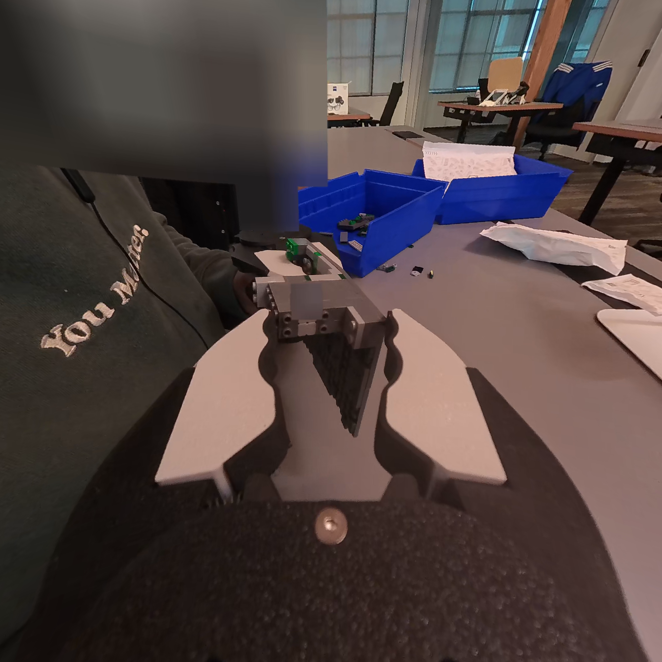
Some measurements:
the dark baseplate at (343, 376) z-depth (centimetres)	17.8
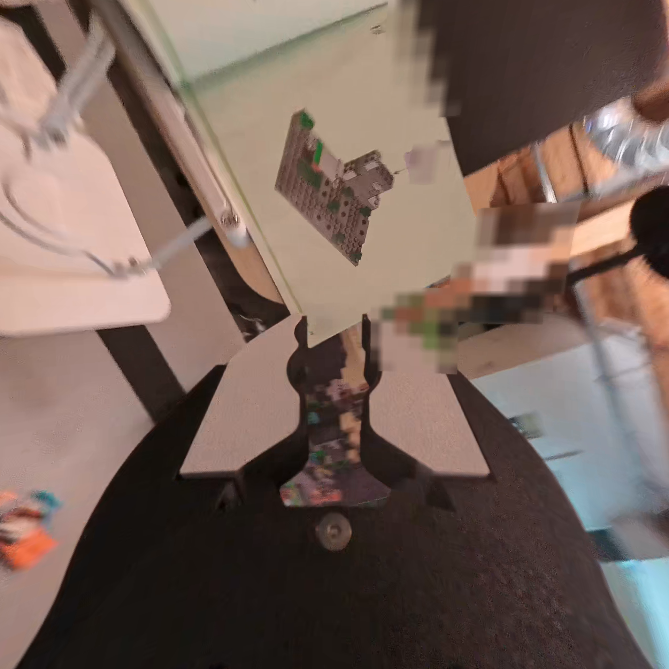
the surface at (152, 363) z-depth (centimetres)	28.9
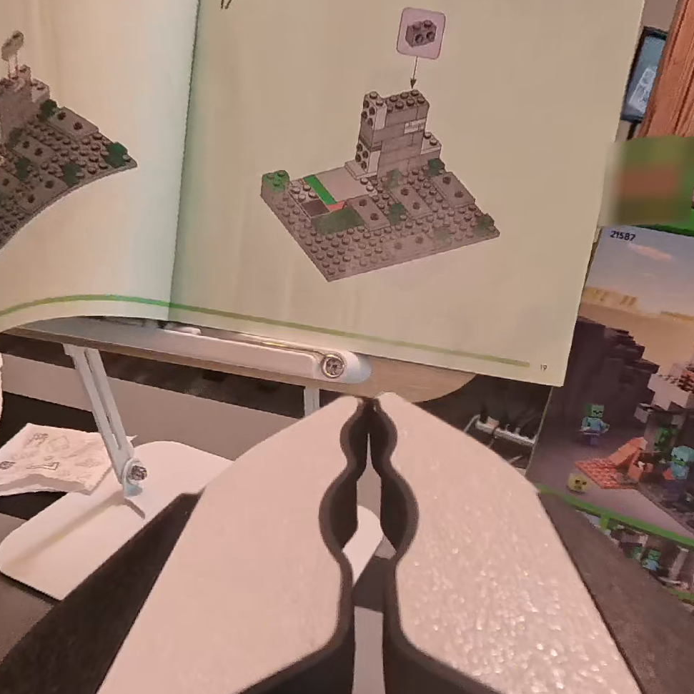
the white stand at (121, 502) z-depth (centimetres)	41.8
